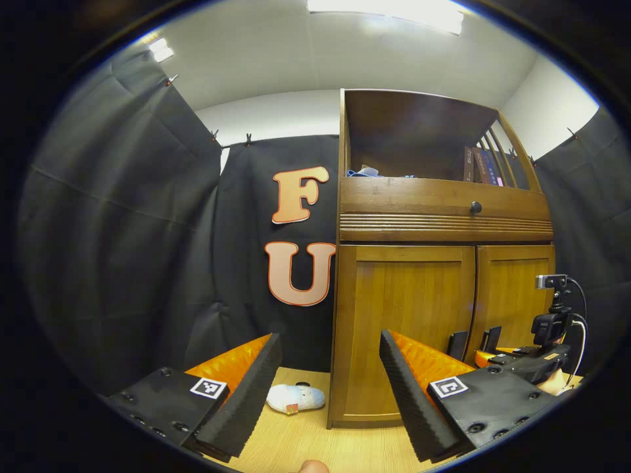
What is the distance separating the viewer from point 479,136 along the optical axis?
56.5 centimetres

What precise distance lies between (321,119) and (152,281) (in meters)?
1.789

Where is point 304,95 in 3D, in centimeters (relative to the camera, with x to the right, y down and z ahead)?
(-13.8, -160.2, 166.3)

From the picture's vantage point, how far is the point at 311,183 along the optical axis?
928mm

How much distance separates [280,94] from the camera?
1689 millimetres

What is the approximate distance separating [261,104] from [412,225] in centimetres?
216.6

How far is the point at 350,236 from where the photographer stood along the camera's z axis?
375mm

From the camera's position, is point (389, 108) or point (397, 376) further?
point (389, 108)

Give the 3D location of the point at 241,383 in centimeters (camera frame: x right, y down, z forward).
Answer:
(-3.8, 8.1, 7.4)

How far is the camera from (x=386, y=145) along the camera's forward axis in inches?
30.25

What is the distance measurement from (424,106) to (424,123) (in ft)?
0.294

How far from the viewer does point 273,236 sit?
2.962ft

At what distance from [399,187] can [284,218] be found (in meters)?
0.607

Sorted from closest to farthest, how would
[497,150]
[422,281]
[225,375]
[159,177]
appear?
[225,375] < [422,281] < [497,150] < [159,177]

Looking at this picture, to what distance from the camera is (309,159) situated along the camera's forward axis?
0.977 m

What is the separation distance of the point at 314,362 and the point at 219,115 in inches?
100.98

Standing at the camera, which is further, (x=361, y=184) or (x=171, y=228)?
(x=171, y=228)

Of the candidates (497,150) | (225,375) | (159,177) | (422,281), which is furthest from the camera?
(159,177)

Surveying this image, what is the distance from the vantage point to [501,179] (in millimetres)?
467

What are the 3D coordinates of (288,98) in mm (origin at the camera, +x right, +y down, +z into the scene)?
(-294, -1564, 1675)

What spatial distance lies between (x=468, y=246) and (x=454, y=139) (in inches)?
24.81

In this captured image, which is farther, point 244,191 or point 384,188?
point 244,191

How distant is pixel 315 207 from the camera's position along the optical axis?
0.889m
